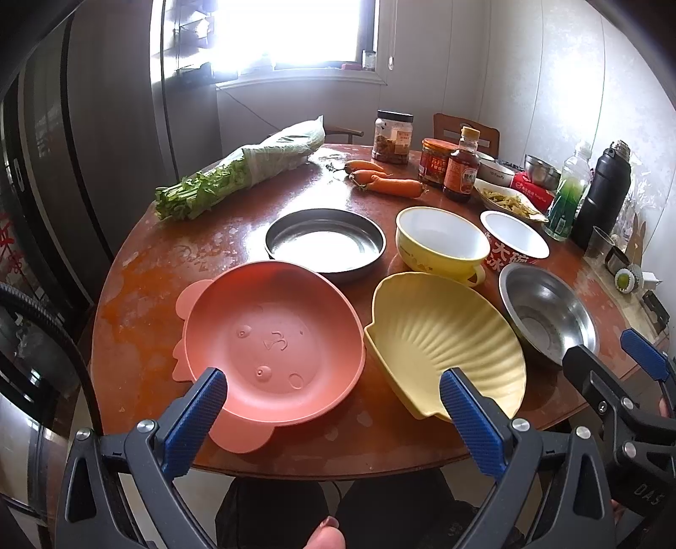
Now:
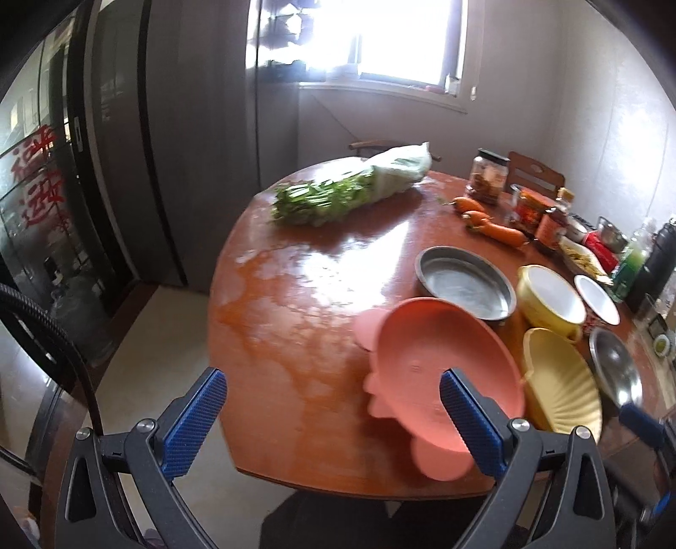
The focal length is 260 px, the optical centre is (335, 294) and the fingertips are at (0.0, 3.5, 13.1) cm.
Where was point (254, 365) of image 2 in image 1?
[116, 349]
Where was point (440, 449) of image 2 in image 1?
[239, 419]
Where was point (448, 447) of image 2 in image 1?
[249, 416]
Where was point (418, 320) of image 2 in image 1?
[249, 285]
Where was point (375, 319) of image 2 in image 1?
[197, 290]
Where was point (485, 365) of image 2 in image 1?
[326, 322]
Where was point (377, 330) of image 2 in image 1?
[194, 300]
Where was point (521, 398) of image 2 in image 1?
[360, 356]
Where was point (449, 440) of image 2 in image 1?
[257, 409]
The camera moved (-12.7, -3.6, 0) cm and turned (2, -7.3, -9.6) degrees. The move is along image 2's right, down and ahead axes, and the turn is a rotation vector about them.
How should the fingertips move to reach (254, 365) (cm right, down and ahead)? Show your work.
Same point in image 1: (116, 349)
Lens distortion: too large to triangulate
Depth: about 20.8 cm
Right of the camera: about -6.9 cm
Down from the camera: about 6.0 cm
From the fingertips = (right, down, depth) - fingertips = (-6.9, 6.0, 20.8) - (0.0, 3.5, 13.1) = (-6.9, 2.5, 7.7) cm
Between the fingers? no
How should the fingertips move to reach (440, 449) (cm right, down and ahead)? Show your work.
Same point in image 1: (239, 419)
Lens distortion: too large to triangulate
Depth: about 14.0 cm
Right of the camera: about 7.0 cm
Down from the camera: about 10.3 cm
From the fingertips = (right, down, depth) - fingertips = (7.0, 10.3, 14.0) - (0.0, 3.5, 13.1) = (7.0, 6.8, 0.9) cm
Between the fingers? no
